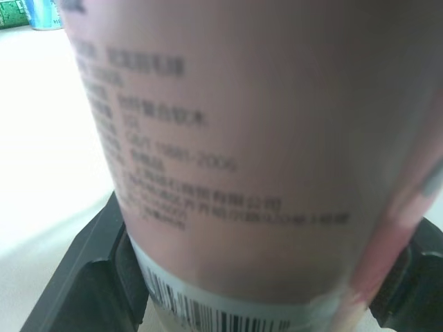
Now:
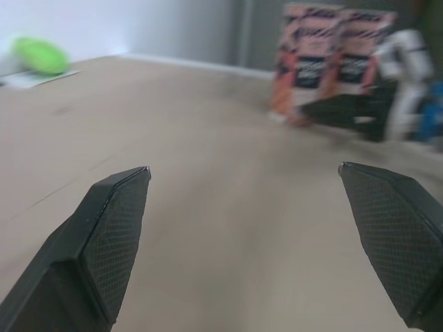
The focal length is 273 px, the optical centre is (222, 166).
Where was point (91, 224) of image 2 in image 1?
on the gripper
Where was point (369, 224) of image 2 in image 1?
on the gripper
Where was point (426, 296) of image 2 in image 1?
on the gripper
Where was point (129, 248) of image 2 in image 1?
on the gripper
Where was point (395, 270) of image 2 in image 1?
on the gripper
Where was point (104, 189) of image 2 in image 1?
on the gripper
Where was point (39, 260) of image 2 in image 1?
on the gripper
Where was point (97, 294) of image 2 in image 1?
on the gripper
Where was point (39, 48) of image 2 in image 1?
out of view
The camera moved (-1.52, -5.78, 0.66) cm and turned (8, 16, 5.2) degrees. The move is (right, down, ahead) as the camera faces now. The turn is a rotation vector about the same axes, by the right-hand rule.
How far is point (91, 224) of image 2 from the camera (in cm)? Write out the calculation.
Same point in image 1: it moves with the camera, so can't triangulate
Depth ≈ 6.1 cm
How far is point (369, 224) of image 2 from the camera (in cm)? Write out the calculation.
Same point in image 1: it moves with the camera, so can't triangulate
Depth ≈ 8.2 cm
